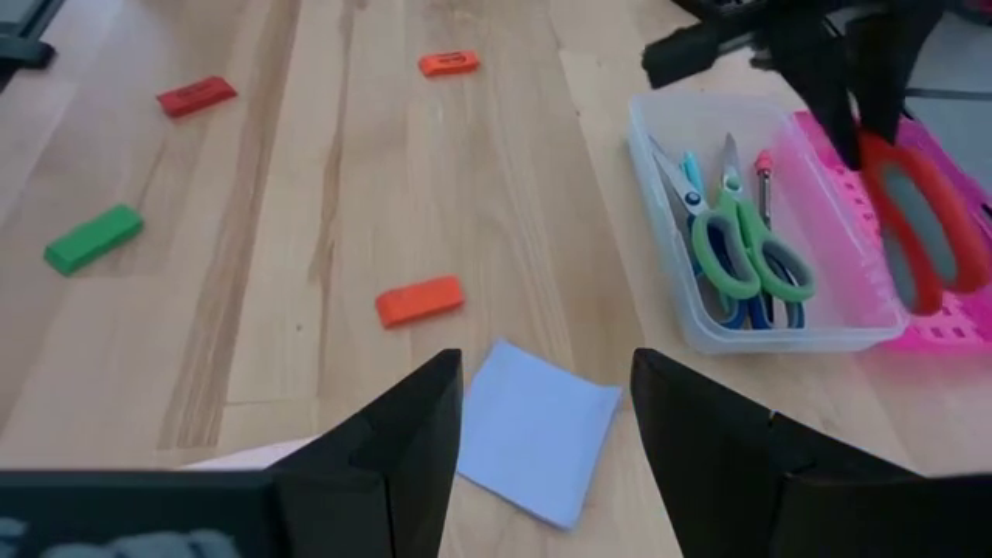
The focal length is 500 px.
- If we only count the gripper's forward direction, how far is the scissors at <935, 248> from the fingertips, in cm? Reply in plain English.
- Approximately 11.9 centimetres.
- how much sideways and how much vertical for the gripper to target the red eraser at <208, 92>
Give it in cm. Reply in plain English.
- 22.4 centimetres to the left and 5.8 centimetres up, roughly.
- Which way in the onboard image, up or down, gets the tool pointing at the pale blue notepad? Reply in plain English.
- Down, in its own frame.
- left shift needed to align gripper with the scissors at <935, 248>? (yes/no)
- No
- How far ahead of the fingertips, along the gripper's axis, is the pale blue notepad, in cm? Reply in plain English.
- I'd say 13.0 centimetres.
